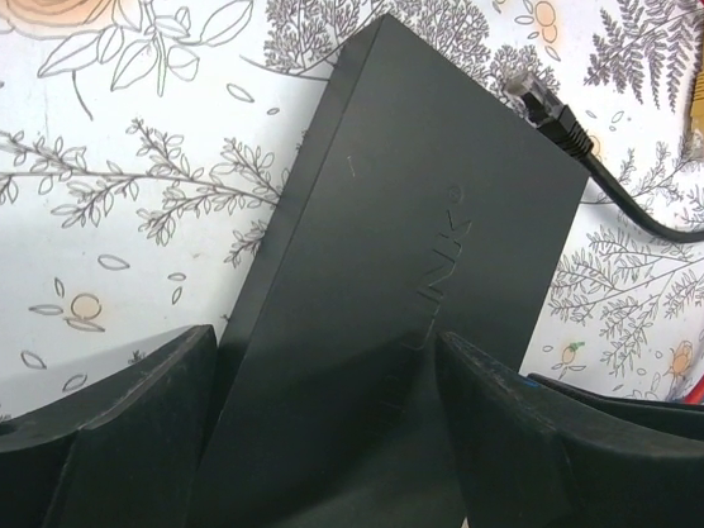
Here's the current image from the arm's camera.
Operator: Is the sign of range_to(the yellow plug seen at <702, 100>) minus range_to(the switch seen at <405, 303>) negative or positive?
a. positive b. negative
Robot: a. positive
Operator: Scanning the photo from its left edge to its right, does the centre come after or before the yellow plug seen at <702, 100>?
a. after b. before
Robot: b. before
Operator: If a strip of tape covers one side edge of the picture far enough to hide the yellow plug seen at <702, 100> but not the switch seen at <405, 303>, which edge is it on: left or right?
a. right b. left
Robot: a. right
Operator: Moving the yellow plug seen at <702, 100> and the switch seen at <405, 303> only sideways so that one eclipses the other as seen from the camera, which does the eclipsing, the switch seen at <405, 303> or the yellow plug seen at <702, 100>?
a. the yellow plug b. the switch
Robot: b. the switch
